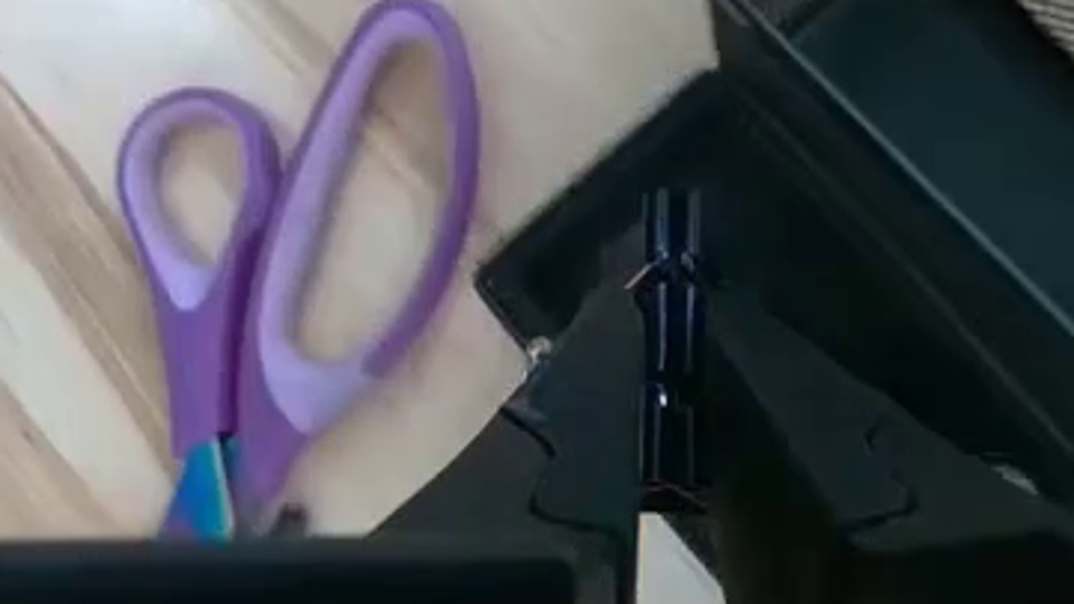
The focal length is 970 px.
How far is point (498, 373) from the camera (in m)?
0.192
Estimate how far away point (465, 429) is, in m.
0.192
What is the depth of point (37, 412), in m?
0.205
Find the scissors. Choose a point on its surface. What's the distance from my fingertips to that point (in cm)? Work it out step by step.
Where the fingertips would meet: pixel (689, 347), depth ≈ 10.9 cm
Scissors: pixel (257, 400), depth ≈ 18.8 cm
Forward = object depth - fingertip depth = 18.8 - 10.9 = 7.9 cm
Right of the fingertips ≈ -7.6 cm
Down from the fingertips ≈ 2.4 cm
Total distance = √(forward² + right² + down²) = √(7.9² + (-7.6)² + 2.4²) = 11.2 cm
